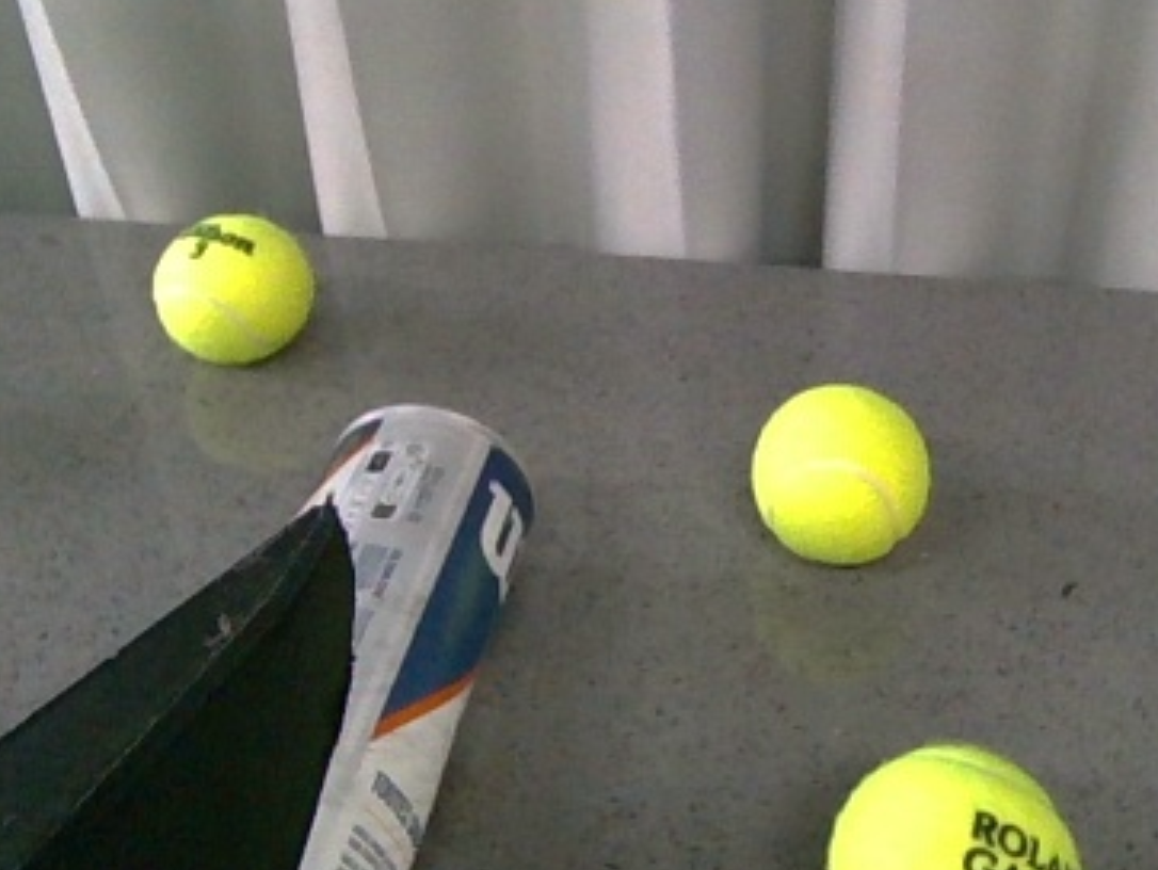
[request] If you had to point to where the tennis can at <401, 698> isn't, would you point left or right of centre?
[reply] Right.
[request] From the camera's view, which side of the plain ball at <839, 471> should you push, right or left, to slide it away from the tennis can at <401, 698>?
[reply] Left.
